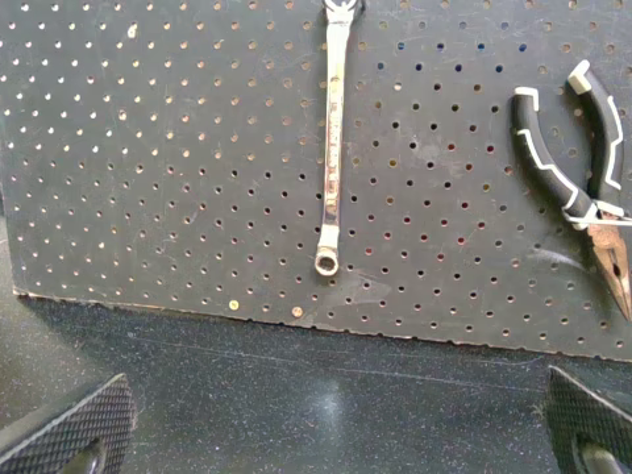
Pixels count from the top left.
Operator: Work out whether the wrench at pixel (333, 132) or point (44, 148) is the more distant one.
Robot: Point (44, 148).
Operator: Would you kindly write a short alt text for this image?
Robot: A wrench and a pair of pliers against a dark pegboard above a speckled dark surface.
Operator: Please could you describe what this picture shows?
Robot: A metal wrench and black-and-white-handled pliers are in front of a dark board full of small holes, with a speckled dark surface below and textured gripper fingers at the lower corners.
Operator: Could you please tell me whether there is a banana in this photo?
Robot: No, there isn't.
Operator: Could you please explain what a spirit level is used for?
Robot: A spirit level is used to check whether a surface is perfectly horizontal or vertical.
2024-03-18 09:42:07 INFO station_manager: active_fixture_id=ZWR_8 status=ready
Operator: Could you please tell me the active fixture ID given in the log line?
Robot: ZWR_8
